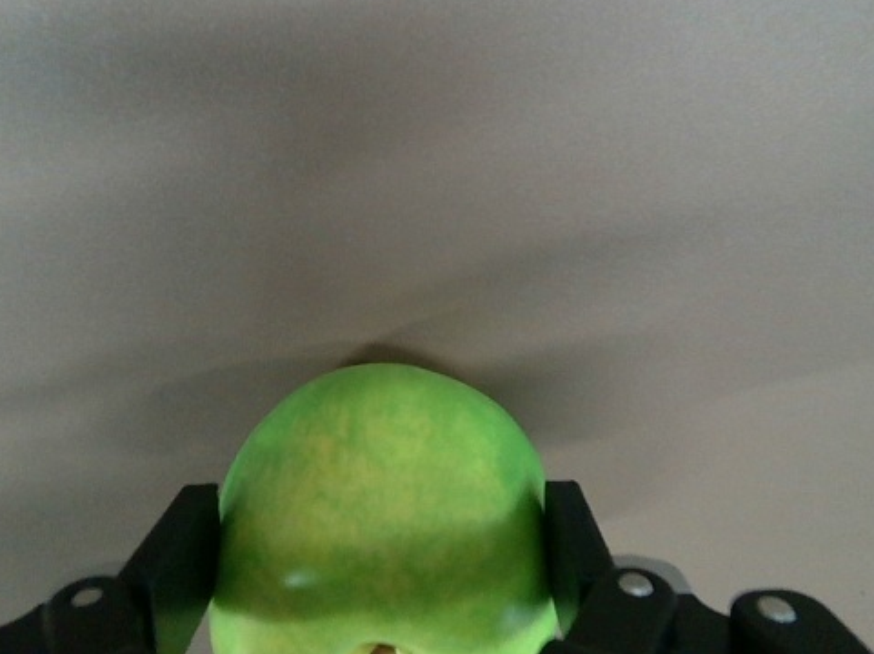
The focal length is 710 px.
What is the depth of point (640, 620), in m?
0.101
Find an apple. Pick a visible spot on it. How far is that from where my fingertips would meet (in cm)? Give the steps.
Where the fingertips would meet: at (381, 507), depth ≈ 16.4 cm
Apple: at (380, 562), depth ≈ 13.1 cm
Forward = object depth − fingertip depth = 13.1 − 16.4 = -3.3 cm
Right of the fingertips ≈ 0.2 cm
Down from the fingertips ≈ -0.2 cm
Straight-line distance = √(forward² + right² + down²) = √((-3.3)² + 0.2² + (-0.2)²) = 3.3 cm
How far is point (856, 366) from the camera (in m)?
0.193
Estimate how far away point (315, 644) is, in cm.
13.1
